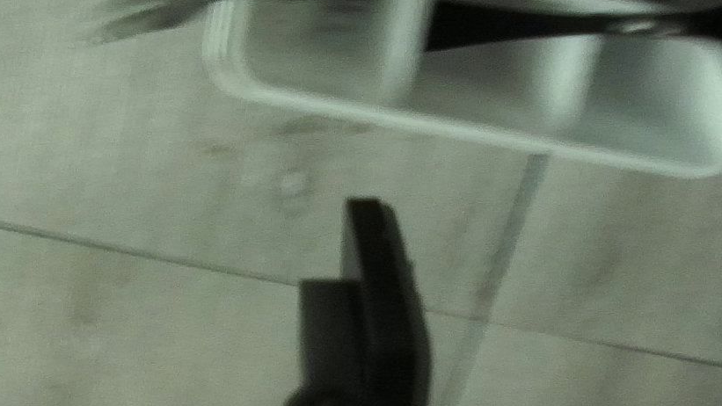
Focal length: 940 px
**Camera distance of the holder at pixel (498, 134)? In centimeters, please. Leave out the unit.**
28.5

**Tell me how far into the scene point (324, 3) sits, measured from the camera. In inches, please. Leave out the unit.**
12.9

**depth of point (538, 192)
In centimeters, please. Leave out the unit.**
39.5

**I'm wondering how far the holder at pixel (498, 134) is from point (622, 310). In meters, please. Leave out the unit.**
0.166

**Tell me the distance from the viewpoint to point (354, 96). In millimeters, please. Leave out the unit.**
279

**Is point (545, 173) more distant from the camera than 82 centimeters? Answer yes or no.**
No.

